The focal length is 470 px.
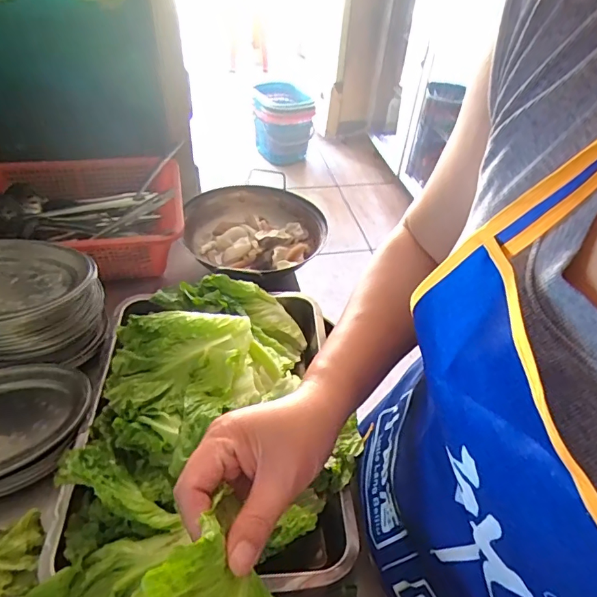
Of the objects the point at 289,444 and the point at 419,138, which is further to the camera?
the point at 419,138

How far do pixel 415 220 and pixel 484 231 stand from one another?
196 millimetres

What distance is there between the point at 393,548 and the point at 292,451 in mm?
157

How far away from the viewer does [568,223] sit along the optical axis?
21.8 cm

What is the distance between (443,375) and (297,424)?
0.105 metres

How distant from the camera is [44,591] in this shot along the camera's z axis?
381mm

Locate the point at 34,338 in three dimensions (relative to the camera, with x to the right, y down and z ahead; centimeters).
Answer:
(-31.8, 4.8, 56.8)

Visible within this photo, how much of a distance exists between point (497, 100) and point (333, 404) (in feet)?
0.722

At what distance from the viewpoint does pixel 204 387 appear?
498mm

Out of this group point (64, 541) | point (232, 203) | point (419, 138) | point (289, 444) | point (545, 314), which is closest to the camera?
point (545, 314)

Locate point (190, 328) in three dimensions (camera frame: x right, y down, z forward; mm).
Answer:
(-123, 34, 534)

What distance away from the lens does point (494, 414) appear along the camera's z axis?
0.214m

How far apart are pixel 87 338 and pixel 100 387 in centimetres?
10.9

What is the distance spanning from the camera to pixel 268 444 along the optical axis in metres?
0.294

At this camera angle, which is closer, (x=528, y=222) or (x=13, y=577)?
(x=528, y=222)

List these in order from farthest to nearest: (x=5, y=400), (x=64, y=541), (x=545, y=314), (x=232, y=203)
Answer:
(x=232, y=203), (x=5, y=400), (x=64, y=541), (x=545, y=314)

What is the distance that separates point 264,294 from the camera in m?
0.699

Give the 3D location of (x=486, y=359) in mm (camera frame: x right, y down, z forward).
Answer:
(91, 30, 227)

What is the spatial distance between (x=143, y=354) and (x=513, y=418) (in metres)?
0.417

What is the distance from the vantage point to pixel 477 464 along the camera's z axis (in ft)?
0.731

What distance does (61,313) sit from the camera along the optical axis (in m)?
0.573

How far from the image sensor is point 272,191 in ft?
3.033

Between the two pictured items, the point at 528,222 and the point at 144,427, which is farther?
the point at 144,427
